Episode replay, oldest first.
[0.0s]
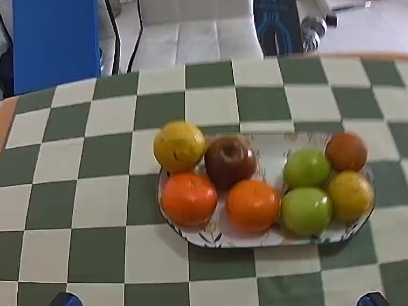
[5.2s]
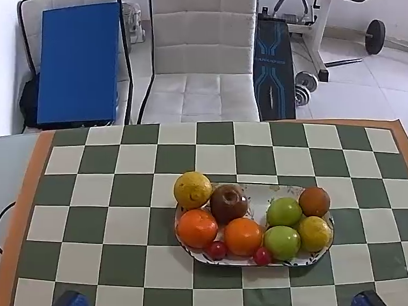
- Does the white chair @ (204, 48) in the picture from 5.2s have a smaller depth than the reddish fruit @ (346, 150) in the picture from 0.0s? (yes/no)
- no
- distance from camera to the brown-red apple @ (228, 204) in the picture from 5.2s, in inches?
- 20.6 inches
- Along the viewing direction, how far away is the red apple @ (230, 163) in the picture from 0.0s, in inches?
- 14.7 inches
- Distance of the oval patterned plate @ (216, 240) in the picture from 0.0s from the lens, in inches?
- 14.9 inches
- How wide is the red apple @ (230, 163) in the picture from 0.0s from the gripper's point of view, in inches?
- 2.4 inches
